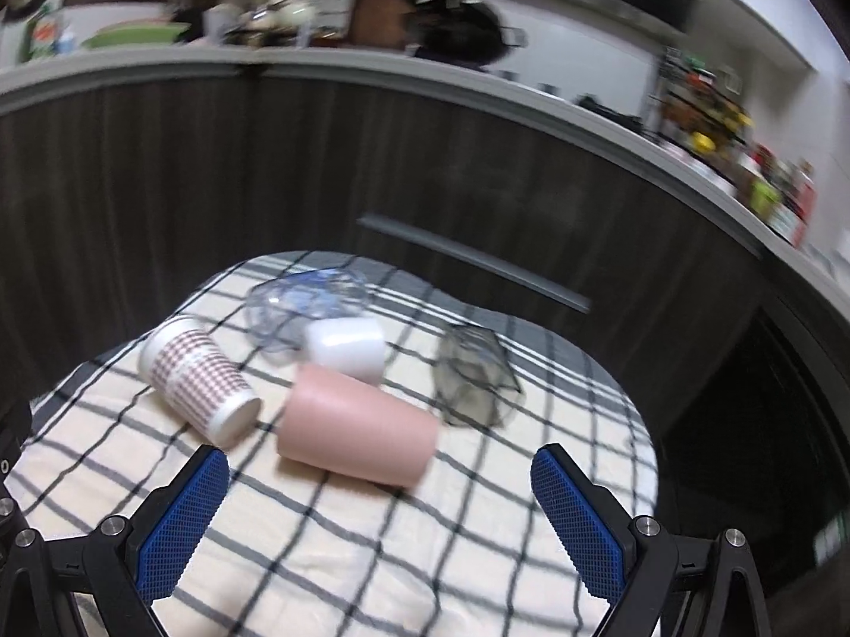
Spin the picture half a turn in its own plane. Which side of the white paper cup at (181, 359) is the pink cup at (345, 426) on then, right or left? -> left
If the wrist rolled 180 degrees so the camera is upside down, would the white paper cup at (181, 359) show up to the right or left of the pink cup at (345, 426)? -> right
